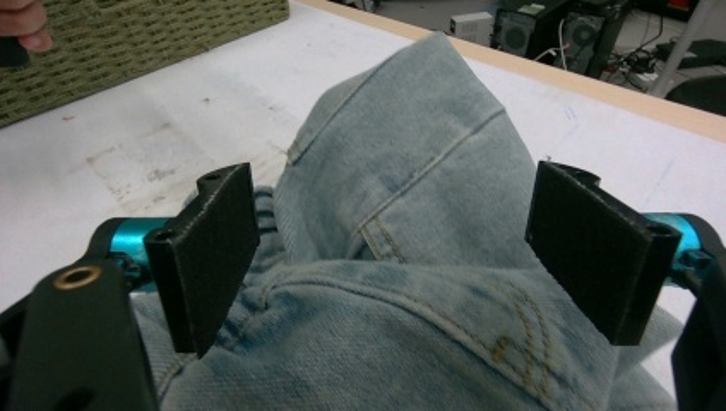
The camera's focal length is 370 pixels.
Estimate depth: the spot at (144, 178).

Roughly 11.7in

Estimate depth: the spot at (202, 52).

Roughly 18.3in

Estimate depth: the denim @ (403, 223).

Roughly 6.3in

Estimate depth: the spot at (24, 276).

Roughly 9.3in

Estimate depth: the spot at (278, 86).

Roughly 15.5in

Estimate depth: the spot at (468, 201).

Roughly 6.2in

